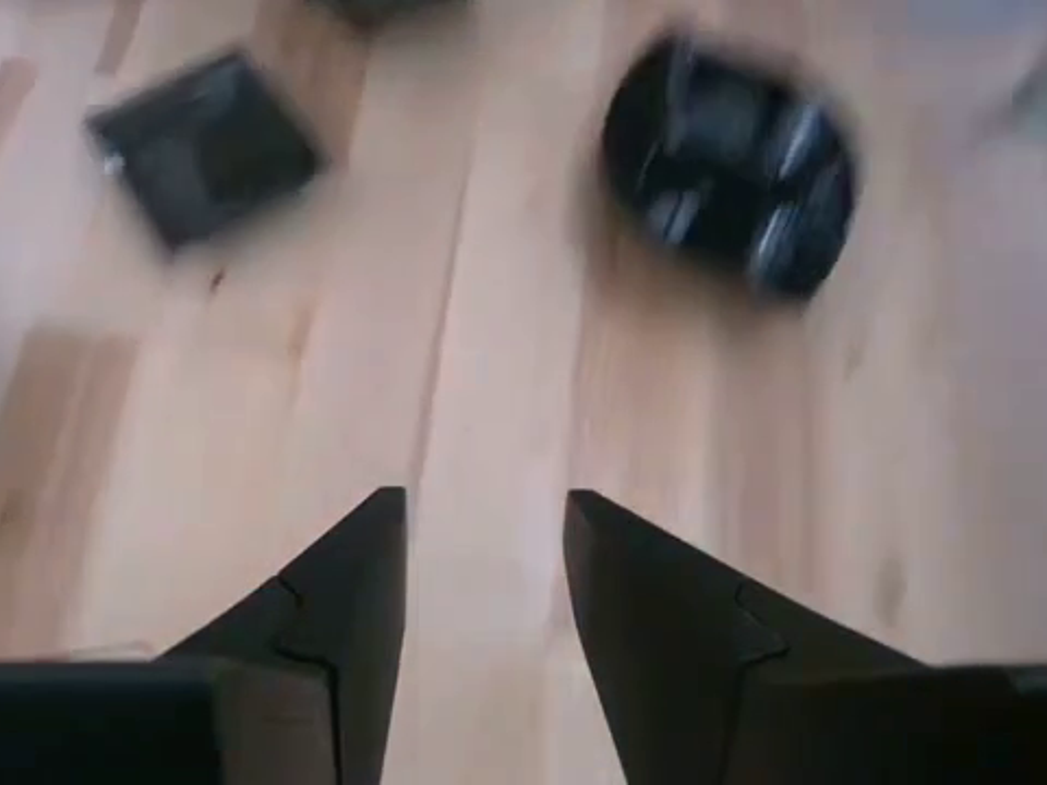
What would you say the width of the round plate at 729,162 is? Roughly is fine. 0.08m
For my lab report, what is the width of the square plate at 206,142? Roughly is fine. 0.06m
Depth of the square plate at 206,142 from the viewer? Roughly is fine. 0.24m
